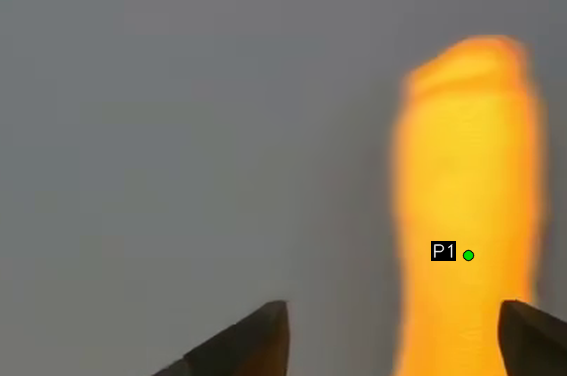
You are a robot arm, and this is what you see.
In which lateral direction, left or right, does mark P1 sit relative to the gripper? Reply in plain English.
Mark P1 lies to the gripper's right.
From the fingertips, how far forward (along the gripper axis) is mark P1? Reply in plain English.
The fingertips would draw level with mark P1 after a forward move of 5.8 cm.
